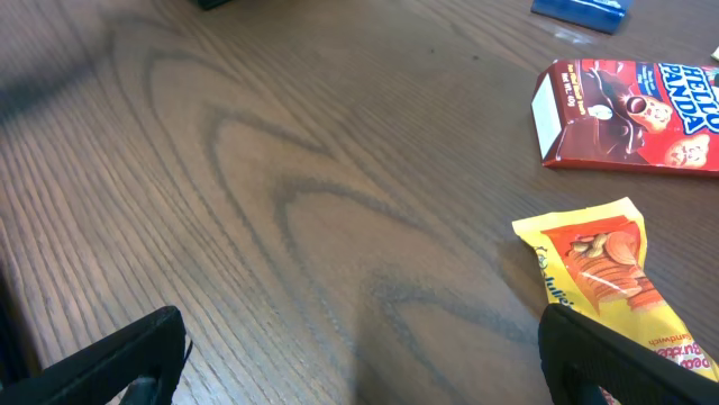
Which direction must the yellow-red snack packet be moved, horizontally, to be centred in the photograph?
left
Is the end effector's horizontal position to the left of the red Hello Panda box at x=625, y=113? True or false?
true
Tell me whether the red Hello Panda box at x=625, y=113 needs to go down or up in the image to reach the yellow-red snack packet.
down
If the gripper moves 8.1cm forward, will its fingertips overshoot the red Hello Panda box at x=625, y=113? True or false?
false
